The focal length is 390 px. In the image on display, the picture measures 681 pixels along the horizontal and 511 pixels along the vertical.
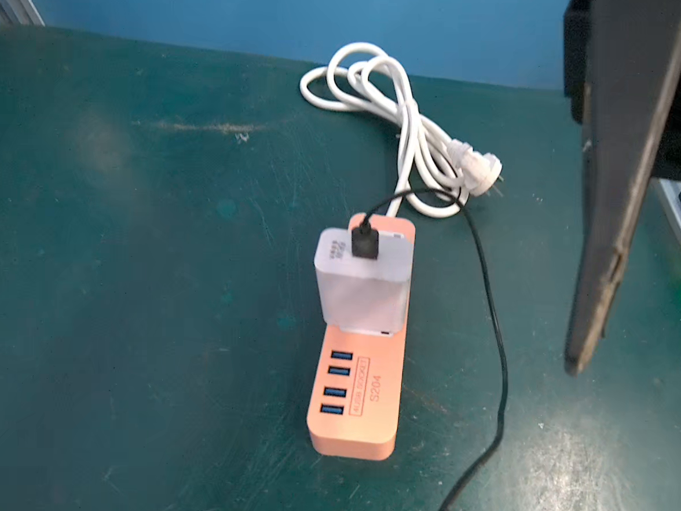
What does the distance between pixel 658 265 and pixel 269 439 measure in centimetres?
32.9

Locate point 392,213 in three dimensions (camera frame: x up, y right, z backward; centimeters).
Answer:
(3.0, 4.5, -32.0)

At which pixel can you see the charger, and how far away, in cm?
(361,284), 20.6 cm

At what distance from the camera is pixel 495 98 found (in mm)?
430

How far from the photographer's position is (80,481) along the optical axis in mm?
225

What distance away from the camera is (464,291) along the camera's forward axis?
27.8 centimetres

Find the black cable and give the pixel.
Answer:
(504, 374)

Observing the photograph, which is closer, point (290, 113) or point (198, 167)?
point (198, 167)

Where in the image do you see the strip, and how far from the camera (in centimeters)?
[357, 404], 20.8 centimeters

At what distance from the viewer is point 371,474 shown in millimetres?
210

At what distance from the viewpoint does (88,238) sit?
327 mm

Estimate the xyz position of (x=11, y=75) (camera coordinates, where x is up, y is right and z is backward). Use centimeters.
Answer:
(15.3, -29.5, -45.5)

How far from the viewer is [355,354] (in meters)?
0.226

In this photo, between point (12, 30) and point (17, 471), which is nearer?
point (17, 471)

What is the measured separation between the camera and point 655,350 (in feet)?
0.790

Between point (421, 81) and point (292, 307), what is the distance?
0.998ft

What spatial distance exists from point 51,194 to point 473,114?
1.228 ft

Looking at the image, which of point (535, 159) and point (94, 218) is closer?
point (94, 218)

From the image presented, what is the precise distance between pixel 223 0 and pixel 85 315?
0.351 metres

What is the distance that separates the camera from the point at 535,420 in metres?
0.218
